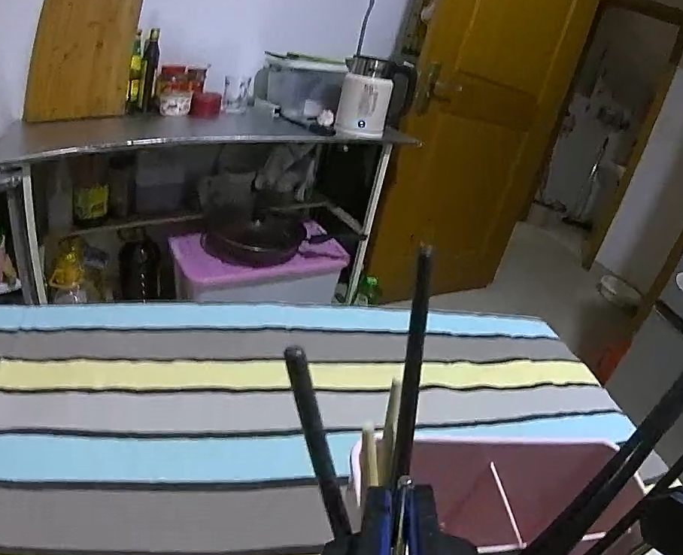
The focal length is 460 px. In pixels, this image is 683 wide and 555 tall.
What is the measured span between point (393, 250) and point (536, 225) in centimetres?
211.6

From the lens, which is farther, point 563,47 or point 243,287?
point 563,47

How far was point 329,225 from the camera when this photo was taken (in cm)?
166.3

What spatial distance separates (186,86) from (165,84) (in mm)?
64

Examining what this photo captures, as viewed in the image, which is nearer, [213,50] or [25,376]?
[25,376]

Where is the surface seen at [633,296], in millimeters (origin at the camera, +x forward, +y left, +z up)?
(2447, -1776, -39)

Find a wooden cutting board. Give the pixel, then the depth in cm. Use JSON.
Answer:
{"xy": [86, 51], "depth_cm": 109.1}

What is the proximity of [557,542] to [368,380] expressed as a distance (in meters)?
0.28

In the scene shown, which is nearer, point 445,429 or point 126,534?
point 126,534

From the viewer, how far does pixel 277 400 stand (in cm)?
37.7

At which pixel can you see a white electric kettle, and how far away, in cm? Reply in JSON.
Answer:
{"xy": [365, 96], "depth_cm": 124.1}

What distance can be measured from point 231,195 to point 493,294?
1361 mm

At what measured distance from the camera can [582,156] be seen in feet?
11.38

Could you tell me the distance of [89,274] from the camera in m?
1.34

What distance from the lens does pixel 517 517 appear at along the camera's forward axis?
0.695ft

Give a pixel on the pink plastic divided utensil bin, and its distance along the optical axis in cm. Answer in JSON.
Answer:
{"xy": [561, 465], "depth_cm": 20.3}

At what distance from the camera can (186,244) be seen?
1396 millimetres

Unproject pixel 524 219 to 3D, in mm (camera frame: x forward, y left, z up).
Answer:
(3381, -1387, 495)

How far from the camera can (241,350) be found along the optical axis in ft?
1.43

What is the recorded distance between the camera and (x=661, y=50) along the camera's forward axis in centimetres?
239.1
